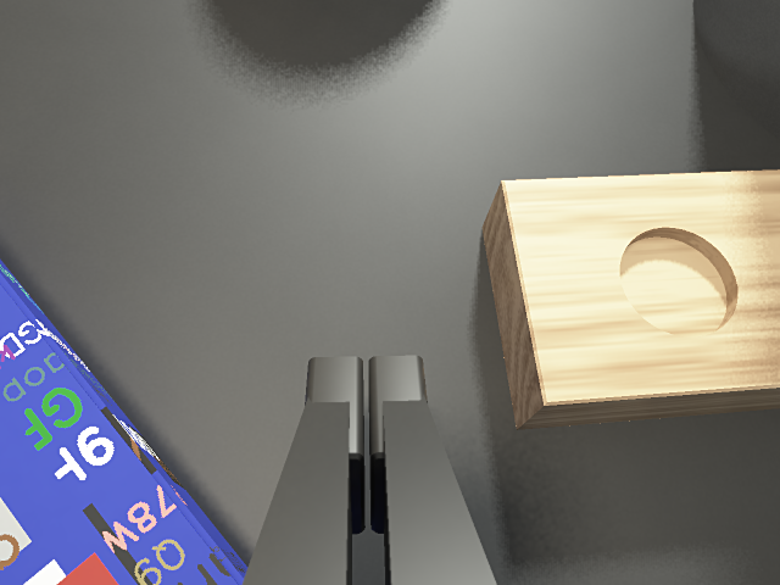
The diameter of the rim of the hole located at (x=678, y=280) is 23 mm.
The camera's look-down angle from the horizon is 66 deg.
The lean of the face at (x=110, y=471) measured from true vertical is 90 deg.
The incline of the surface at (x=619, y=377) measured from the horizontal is 0 deg.
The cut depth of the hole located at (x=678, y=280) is 4 mm.
